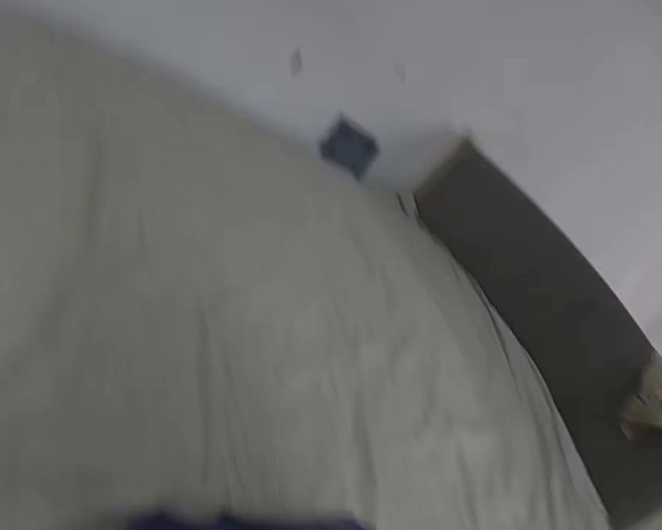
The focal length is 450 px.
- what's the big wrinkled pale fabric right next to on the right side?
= It's next to a dark grey panel.
- Quick one: depth of the surface at <256, 44>? Use inches. Just the number.
= 40.2
- The grey headboard at <566, 313> closer than 62 in to the lens?
= Yes.
- Does the surface at <452, 39> appear closer to the camera than the surface at <534, 168> in this picture?
= Yes.
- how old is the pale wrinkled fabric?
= can't tell from the photo
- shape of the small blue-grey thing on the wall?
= roughly square, looks tilted like a diamond
